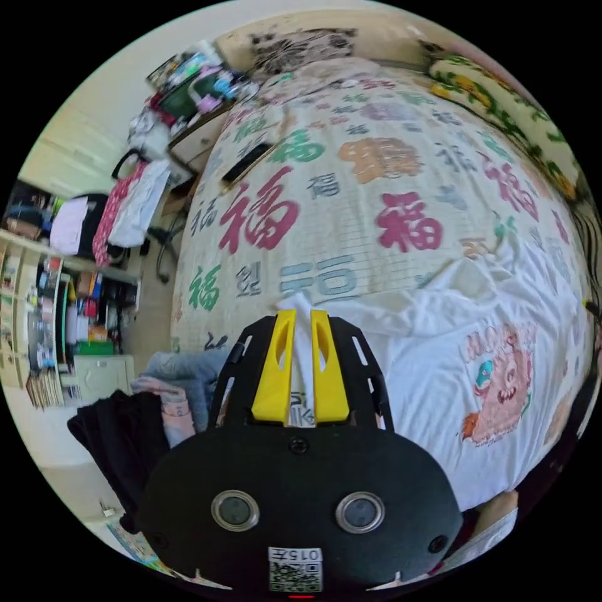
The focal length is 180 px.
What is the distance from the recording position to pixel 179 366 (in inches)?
9.29

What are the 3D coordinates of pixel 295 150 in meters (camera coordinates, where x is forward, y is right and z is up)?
(0.336, -0.019, 0.392)

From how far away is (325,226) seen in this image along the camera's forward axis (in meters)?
0.286

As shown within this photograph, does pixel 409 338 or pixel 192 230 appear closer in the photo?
pixel 409 338

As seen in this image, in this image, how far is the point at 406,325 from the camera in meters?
0.230

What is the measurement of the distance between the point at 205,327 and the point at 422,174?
55.1 centimetres

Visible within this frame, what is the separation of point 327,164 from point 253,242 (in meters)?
0.235

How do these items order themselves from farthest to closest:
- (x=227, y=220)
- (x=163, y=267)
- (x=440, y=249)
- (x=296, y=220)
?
(x=163, y=267) > (x=227, y=220) > (x=296, y=220) > (x=440, y=249)

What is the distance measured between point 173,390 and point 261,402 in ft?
0.640

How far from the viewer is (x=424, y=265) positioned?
230 mm

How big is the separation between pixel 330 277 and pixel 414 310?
5.39 inches

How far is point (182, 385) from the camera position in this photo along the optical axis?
0.633ft

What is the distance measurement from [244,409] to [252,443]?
0.017 metres

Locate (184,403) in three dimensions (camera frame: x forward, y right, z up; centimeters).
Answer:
(17.2, -14.8, -12.1)

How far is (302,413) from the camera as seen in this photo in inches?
10.13

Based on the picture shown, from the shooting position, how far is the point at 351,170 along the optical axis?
28.7cm

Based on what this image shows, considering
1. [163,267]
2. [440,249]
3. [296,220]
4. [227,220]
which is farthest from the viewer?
[163,267]

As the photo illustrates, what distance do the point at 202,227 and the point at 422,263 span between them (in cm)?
50.1

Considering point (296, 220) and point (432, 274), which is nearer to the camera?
point (432, 274)

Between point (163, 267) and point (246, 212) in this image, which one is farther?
point (163, 267)

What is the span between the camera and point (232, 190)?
37.9cm

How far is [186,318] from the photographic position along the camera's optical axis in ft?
1.217

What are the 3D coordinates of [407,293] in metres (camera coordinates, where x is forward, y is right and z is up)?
(0.235, 0.156, 0.020)
